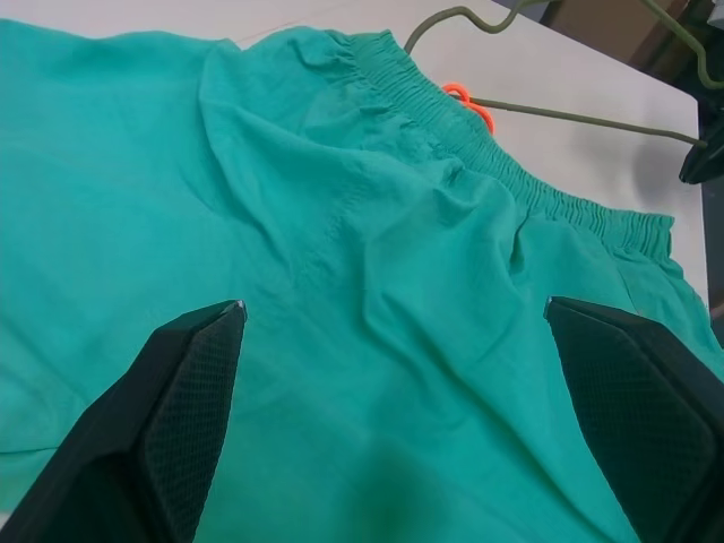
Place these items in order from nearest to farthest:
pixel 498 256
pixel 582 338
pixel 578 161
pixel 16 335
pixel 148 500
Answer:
pixel 148 500, pixel 582 338, pixel 16 335, pixel 498 256, pixel 578 161

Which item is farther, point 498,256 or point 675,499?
point 498,256

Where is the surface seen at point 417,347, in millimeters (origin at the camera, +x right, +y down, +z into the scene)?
(23, 30, 183)

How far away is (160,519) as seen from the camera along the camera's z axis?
0.203 ft

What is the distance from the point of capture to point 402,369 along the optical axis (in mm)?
179

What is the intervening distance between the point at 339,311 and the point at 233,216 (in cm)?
6.7

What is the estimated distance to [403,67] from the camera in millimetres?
282

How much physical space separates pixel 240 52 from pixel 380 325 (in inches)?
7.35

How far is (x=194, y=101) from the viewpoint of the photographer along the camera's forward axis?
0.784 ft

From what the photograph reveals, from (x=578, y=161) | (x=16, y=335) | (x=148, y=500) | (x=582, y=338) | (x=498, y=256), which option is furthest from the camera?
(x=578, y=161)

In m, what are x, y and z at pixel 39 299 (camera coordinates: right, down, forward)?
(-0.116, 0.009, 0.158)

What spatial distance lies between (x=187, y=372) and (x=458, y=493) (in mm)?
121

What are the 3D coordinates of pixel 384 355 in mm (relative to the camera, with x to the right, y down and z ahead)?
(9, 33, 180)

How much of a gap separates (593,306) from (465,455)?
0.317 feet

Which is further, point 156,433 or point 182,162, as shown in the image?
point 182,162

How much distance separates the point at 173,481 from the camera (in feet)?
0.213

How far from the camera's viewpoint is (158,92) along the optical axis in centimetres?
23.9

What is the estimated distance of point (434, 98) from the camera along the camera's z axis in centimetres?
27.7

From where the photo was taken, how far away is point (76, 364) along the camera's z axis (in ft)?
0.494

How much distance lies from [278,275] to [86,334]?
74 millimetres

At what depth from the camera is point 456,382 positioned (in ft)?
0.585

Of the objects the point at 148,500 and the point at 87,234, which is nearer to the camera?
the point at 148,500

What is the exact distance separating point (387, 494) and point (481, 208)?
0.140 metres
